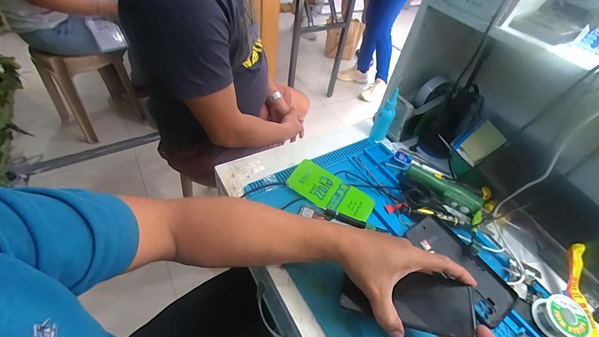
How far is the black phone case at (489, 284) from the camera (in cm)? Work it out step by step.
Edge pixels: (415, 224), (505, 315)
Physical span ≈ 19.4 cm
Apparent span = sqrt((505 - 415)^2 + (315 - 224)^2) = 128 px
Focal length ≈ 290 px
Depth = focal length * physical span / apparent span = 290 * 19.4 / 128 = 44.0 cm
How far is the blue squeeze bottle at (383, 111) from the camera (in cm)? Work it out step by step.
Edge pixels: (397, 88), (373, 140)
Physical span ≈ 12.1 cm
Apparent span = sqrt((397 - 373)^2 + (140 - 88)^2) = 57 px
Depth = focal length * physical span / apparent span = 290 * 12.1 / 57 = 61.6 cm
